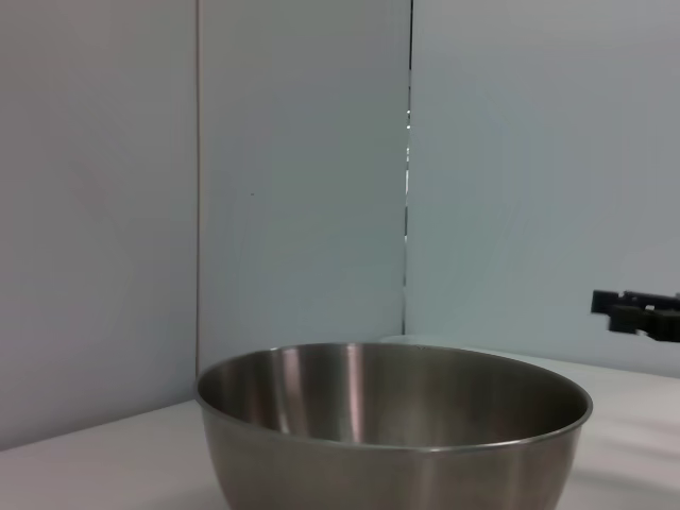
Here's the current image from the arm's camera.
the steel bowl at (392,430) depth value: 43.3 cm
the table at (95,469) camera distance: 46.4 cm
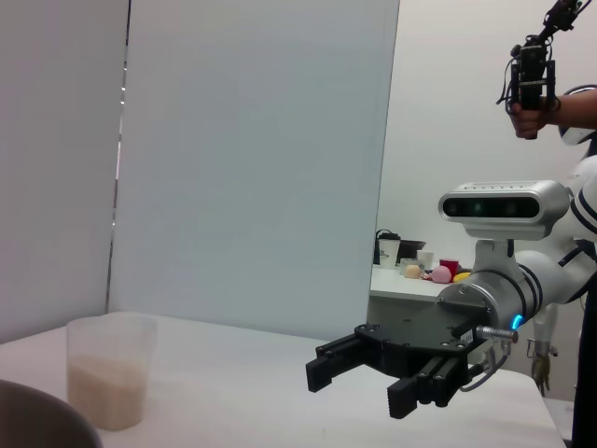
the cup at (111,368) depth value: 45.8 cm
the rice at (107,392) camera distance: 45.7 cm
